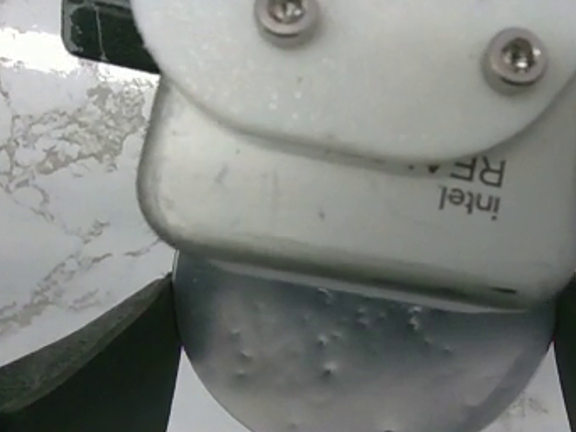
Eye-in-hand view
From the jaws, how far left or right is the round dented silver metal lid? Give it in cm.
Left: 0.4 centimetres
